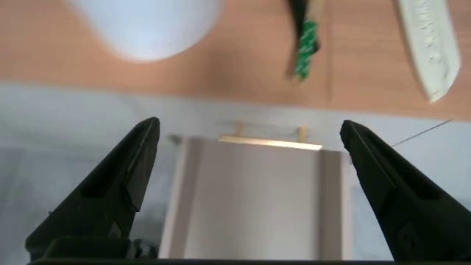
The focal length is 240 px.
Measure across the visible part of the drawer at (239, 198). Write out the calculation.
Actual size ≈ 34.8 cm
Edge pixels: (171, 197), (350, 200)
Size in the image = √((350 − 171)² + (200 − 197)²) = 179 px
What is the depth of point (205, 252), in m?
0.580
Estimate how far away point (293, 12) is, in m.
0.270
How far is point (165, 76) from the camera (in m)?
0.256
